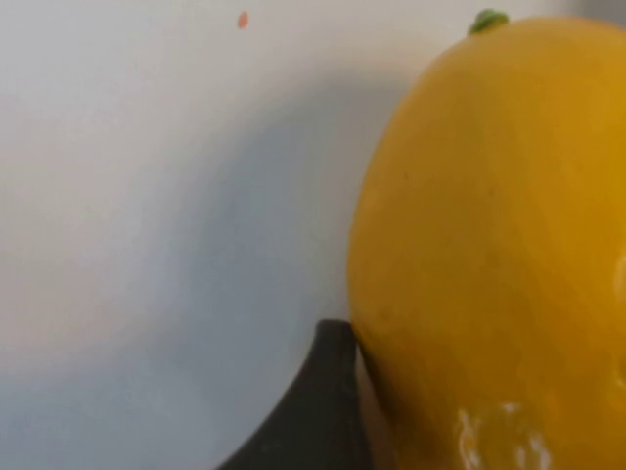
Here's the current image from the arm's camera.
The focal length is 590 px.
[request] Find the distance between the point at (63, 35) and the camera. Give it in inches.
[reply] about 4.7 in
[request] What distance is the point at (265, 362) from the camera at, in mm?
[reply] about 126 mm
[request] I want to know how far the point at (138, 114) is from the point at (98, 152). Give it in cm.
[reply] about 1.1 cm
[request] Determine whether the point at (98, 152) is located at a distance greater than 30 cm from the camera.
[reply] no
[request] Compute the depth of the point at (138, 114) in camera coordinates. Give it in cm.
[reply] about 12.2 cm
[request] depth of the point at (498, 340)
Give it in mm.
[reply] about 79 mm
